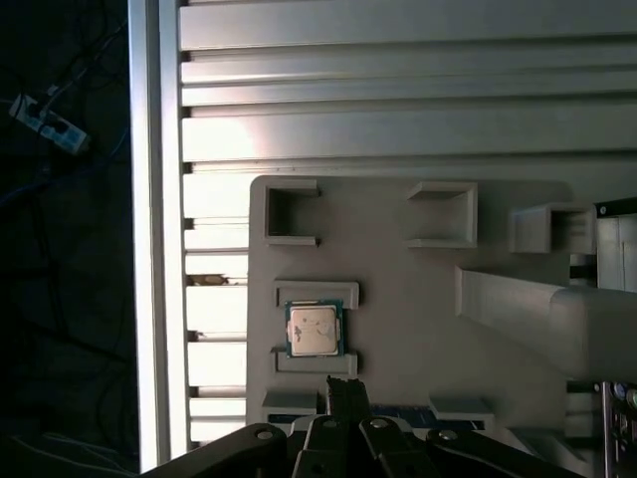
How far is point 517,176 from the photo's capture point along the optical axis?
271 mm

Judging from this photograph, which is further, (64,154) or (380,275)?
(64,154)

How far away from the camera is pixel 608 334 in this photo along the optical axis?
12.6cm

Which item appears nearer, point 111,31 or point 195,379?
point 195,379

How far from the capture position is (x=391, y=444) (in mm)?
98

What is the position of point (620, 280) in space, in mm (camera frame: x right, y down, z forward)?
(199, 24, 256)

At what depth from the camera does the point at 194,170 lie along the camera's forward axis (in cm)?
28.0

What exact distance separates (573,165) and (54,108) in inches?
51.23

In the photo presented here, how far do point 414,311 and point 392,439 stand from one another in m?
0.173

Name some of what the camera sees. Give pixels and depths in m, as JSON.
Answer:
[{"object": "grey tray", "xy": [399, 288], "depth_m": 0.267}, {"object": "cpu", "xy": [315, 329], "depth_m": 0.256}]

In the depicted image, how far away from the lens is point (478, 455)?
96mm

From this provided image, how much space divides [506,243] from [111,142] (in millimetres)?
1145

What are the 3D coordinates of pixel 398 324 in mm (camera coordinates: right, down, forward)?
(55, 54, 268)

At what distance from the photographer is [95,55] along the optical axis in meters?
1.112

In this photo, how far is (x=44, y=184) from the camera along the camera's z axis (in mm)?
1099

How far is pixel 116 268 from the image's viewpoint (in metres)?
1.111

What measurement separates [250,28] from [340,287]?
0.630ft

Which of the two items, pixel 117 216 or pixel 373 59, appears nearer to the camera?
pixel 373 59
